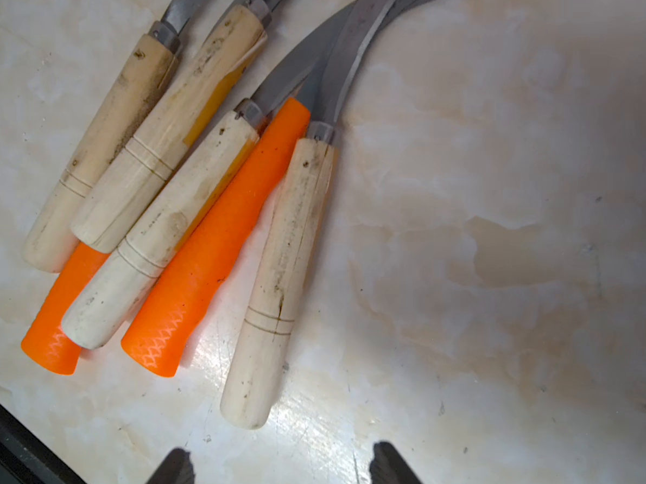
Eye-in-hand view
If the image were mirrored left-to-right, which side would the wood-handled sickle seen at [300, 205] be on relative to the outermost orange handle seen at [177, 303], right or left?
Left.
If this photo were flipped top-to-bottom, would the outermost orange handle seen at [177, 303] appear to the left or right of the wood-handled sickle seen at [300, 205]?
Left.
